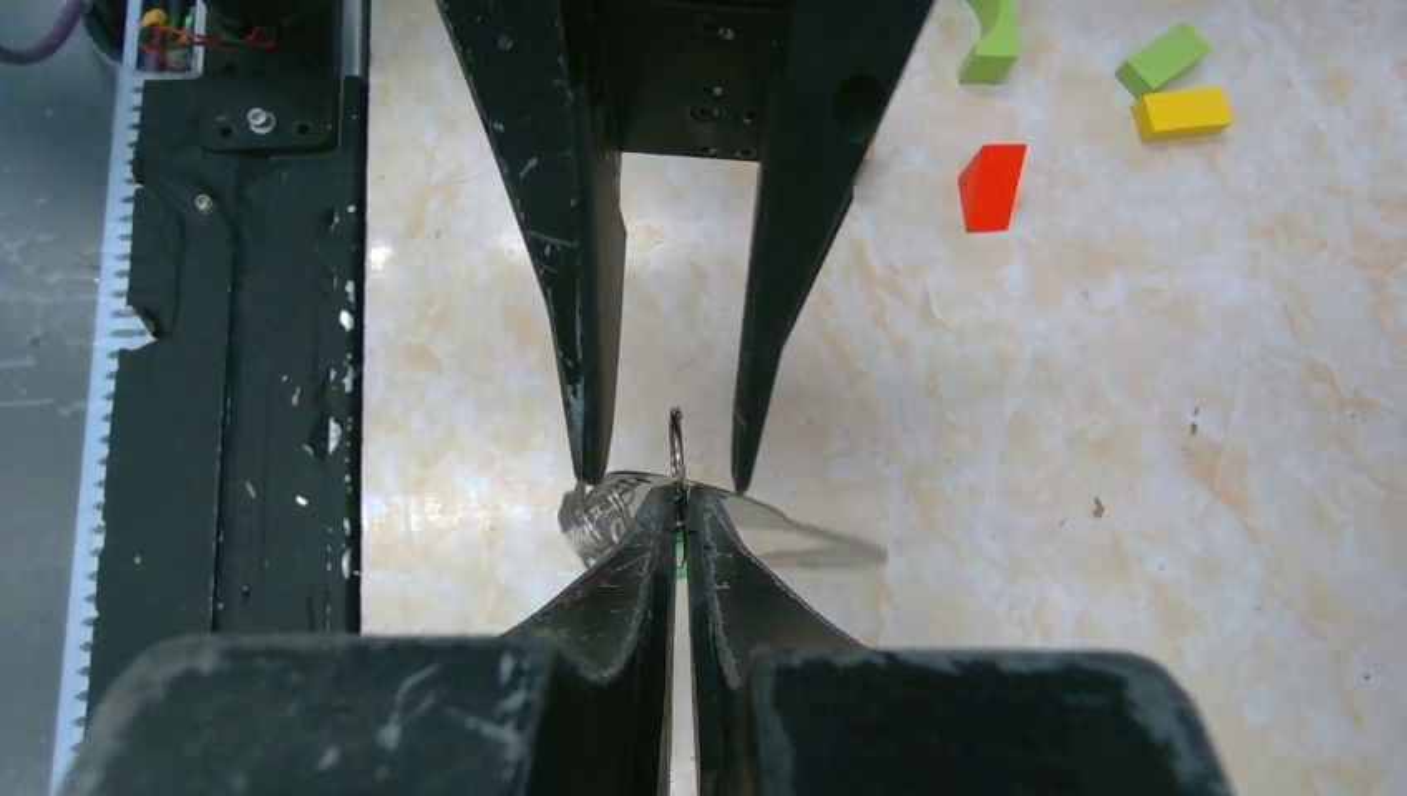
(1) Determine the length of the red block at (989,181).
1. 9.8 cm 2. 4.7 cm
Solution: 2. 4.7 cm
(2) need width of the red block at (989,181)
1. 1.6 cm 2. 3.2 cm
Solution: 2. 3.2 cm
